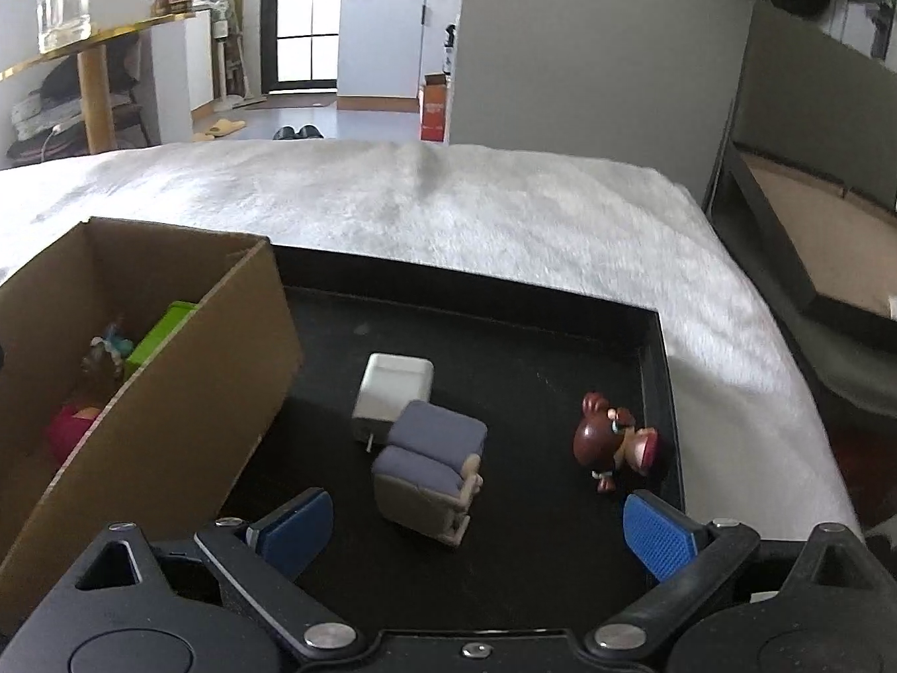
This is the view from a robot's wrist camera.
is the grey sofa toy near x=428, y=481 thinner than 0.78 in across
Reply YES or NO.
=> NO
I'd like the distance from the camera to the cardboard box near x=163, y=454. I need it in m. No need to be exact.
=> 0.15 m
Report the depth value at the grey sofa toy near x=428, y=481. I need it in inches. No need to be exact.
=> 8 in
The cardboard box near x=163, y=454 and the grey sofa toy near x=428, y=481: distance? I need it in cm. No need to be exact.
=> 11 cm
